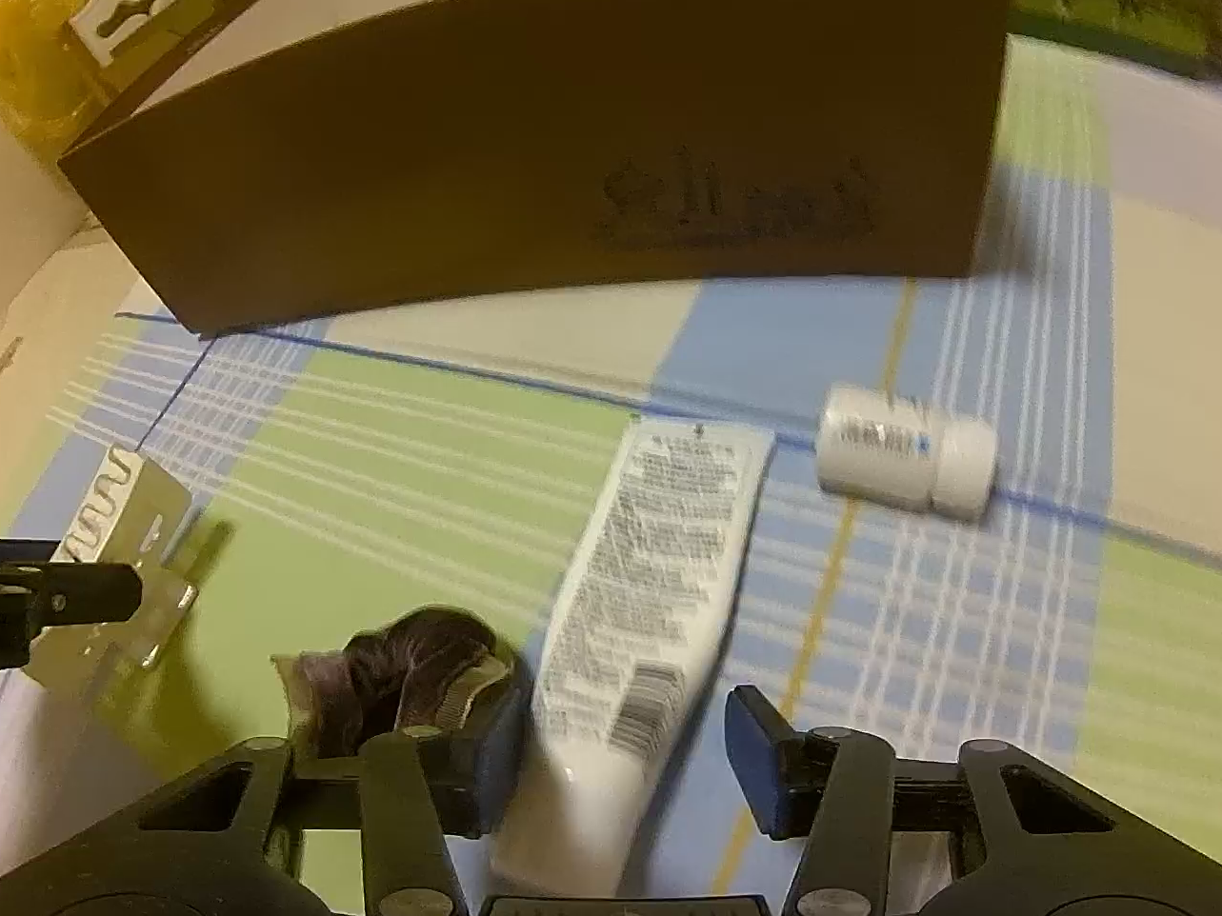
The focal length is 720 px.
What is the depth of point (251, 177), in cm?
20.6
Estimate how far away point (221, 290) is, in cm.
26.1
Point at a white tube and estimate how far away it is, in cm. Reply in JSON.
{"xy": [653, 577], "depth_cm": 18.6}
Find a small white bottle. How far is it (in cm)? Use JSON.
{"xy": [907, 459], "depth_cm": 17.3}
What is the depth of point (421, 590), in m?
0.20
